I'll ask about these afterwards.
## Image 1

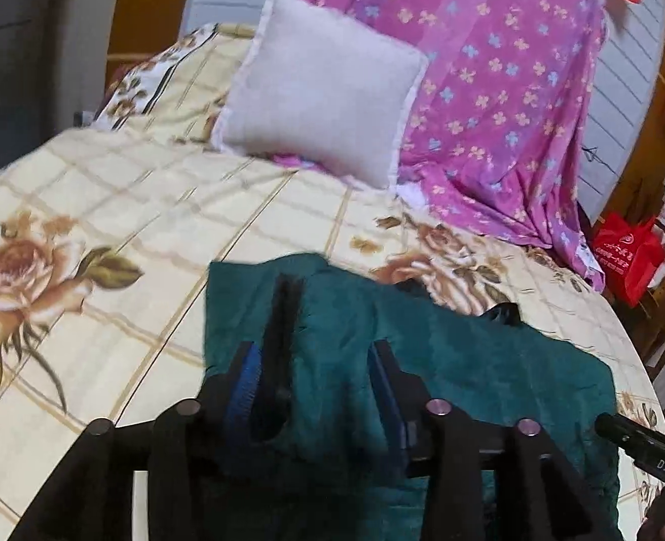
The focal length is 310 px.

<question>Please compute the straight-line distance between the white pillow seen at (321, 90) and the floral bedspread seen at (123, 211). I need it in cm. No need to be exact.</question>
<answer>44 cm</answer>
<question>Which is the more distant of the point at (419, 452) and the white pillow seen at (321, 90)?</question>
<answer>The white pillow seen at (321, 90)</answer>
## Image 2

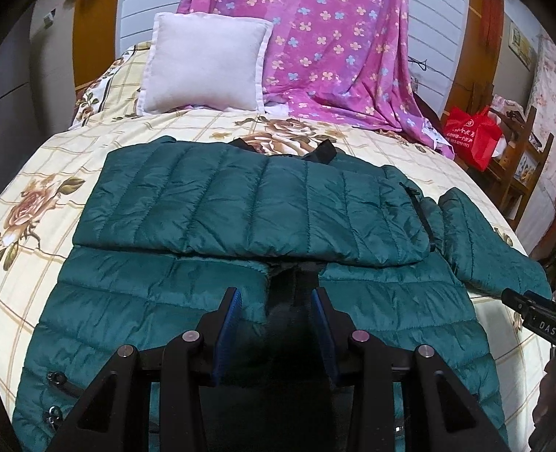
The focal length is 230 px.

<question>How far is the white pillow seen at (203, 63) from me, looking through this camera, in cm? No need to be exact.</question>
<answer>53 cm</answer>
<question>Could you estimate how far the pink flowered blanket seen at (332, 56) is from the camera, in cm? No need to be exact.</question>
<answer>68 cm</answer>
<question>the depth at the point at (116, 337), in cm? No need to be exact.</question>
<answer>12 cm</answer>
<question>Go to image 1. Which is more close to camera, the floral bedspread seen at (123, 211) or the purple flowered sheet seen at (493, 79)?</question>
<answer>The floral bedspread</answer>
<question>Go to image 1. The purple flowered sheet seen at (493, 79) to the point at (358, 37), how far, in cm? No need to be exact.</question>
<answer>41 cm</answer>
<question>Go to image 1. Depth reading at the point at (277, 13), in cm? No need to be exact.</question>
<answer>48 cm</answer>
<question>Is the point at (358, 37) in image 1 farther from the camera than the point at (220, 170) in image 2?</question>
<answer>Yes</answer>
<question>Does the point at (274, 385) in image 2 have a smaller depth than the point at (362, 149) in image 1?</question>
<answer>Yes</answer>
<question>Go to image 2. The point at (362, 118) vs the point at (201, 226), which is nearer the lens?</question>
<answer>The point at (201, 226)</answer>
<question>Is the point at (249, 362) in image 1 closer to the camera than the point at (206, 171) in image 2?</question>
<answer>Yes</answer>
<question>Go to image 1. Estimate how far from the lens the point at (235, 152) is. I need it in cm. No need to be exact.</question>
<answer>58 cm</answer>
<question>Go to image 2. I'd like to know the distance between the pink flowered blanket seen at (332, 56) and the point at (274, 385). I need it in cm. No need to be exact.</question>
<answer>98 cm</answer>
